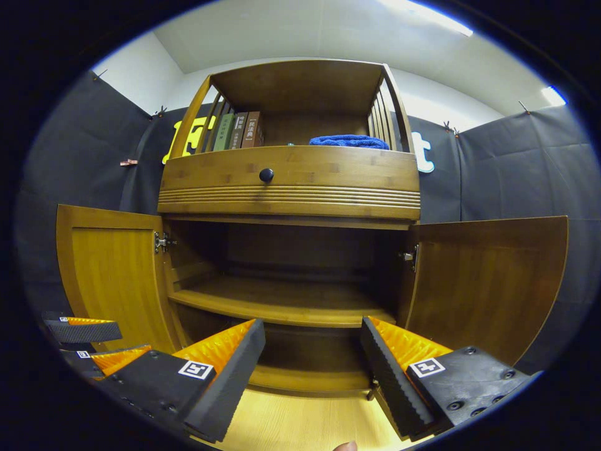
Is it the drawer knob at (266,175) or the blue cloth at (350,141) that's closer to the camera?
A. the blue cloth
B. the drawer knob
B
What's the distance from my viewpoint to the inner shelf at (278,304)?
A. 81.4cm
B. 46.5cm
B
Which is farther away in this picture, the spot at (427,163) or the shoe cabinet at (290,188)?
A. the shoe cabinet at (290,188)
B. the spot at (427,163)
B
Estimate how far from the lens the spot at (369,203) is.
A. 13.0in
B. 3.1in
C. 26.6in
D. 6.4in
A
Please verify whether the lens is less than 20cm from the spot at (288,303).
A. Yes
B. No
B
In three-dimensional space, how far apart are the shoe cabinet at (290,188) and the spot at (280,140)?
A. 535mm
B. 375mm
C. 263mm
A
